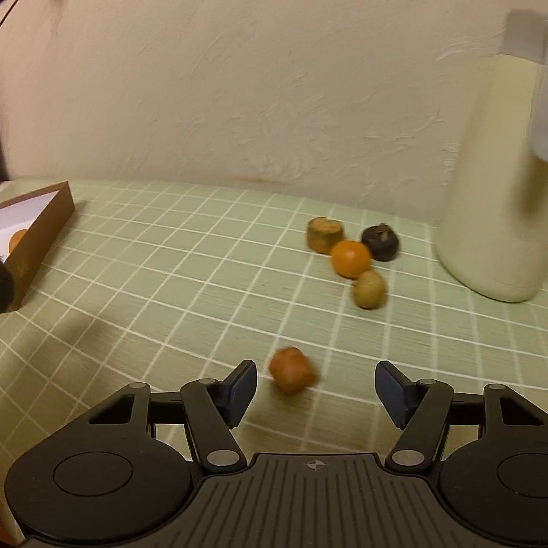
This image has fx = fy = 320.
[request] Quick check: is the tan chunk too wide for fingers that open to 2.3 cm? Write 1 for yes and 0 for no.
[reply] 1
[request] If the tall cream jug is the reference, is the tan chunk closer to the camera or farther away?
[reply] farther
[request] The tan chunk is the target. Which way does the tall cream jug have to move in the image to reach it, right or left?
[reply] left
